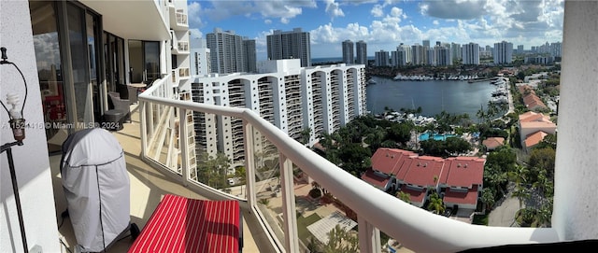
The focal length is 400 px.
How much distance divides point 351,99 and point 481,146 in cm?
1796

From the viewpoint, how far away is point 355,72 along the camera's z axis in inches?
1067

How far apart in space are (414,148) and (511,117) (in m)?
4.44

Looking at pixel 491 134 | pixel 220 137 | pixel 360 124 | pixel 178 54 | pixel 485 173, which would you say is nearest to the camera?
pixel 220 137

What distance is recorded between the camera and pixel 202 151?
3.57 m

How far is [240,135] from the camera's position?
2.78 meters

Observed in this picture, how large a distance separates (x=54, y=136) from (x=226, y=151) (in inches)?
129

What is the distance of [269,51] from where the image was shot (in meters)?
52.2

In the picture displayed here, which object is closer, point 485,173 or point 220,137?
point 220,137

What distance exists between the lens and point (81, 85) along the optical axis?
20.5 feet

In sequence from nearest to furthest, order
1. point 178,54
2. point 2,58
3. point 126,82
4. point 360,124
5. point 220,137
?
1. point 2,58
2. point 220,137
3. point 126,82
4. point 360,124
5. point 178,54

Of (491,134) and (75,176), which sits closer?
(75,176)

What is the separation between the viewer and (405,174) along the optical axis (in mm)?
8133

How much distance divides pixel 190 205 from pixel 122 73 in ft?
39.7

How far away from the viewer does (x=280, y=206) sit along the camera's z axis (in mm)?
2039

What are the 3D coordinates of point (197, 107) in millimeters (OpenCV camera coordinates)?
(-843, -155, 3309)

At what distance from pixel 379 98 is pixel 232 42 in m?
45.5

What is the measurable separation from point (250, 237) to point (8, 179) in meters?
1.31

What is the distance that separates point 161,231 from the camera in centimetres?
181

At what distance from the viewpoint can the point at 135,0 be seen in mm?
7148

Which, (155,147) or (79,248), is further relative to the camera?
(155,147)

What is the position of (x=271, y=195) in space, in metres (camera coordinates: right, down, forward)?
(-0.16, 0.40, 2.29)

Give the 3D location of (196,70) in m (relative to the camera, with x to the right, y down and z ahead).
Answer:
(-11.98, -6.56, 46.56)
